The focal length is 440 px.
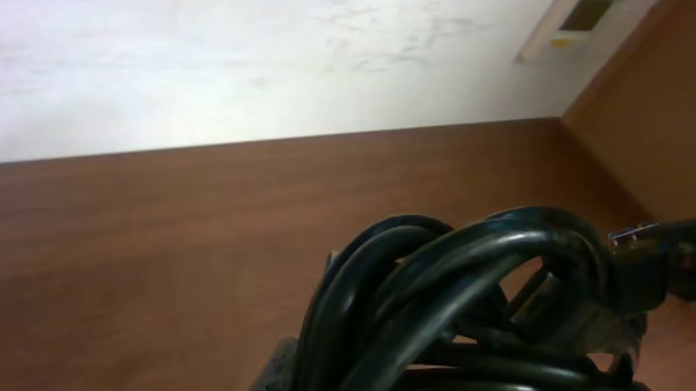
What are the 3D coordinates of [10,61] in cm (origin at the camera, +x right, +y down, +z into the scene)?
(-31.2, -12.4, 39.4)

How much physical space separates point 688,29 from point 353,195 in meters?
0.60

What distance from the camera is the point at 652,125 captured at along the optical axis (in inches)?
30.24

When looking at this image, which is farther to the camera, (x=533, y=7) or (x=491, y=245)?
(x=533, y=7)

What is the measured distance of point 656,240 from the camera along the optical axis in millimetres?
176

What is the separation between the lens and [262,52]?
50.0 cm

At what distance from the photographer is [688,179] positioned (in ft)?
2.39

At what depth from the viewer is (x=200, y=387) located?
0.38m

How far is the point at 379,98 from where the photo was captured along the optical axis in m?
0.64

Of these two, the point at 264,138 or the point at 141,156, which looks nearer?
the point at 141,156

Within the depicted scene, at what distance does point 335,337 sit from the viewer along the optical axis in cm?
8.2

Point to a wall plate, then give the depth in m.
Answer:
(583,19), 0.670 m

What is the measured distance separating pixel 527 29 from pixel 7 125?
67.4 centimetres

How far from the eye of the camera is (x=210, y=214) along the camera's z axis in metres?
0.51

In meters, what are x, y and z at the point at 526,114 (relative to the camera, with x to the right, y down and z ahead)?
(0.336, -0.153, 0.844)

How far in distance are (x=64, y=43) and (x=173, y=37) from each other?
0.10 metres

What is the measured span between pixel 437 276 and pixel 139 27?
441 millimetres

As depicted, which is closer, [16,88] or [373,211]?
[16,88]
